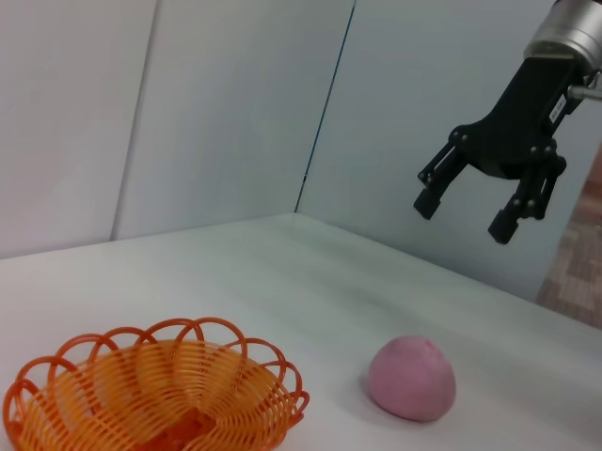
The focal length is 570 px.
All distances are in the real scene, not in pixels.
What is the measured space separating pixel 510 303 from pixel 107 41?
22.79 inches

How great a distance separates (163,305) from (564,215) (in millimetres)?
585

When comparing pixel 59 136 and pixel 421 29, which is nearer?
pixel 59 136

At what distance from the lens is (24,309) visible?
0.415m

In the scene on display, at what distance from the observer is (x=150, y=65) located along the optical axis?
1.833 feet

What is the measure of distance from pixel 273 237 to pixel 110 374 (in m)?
0.460

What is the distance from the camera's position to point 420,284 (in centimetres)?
74.2

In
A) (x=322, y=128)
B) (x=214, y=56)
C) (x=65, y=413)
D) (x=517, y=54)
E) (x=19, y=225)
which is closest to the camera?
(x=65, y=413)

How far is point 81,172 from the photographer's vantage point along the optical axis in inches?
20.92

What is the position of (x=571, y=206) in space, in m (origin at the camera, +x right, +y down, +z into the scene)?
(0.380, -0.030, 0.794)

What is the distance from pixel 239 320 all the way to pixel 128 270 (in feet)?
0.398

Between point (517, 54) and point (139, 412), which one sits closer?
point (139, 412)

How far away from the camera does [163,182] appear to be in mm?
634

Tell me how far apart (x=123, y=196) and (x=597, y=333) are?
0.602m

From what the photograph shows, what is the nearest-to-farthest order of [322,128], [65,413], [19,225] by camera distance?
[65,413] → [19,225] → [322,128]

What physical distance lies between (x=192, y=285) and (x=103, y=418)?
23.7 centimetres

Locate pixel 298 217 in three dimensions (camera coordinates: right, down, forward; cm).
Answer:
(0.6, -1.7, 91.8)

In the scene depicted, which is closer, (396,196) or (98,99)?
(98,99)

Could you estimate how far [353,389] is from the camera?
16.94 inches

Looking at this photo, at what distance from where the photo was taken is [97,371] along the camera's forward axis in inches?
12.38

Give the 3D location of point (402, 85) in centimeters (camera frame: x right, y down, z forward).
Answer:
(16.1, -21.5, 86.0)

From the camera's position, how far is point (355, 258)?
773 mm

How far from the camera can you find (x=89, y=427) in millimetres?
296
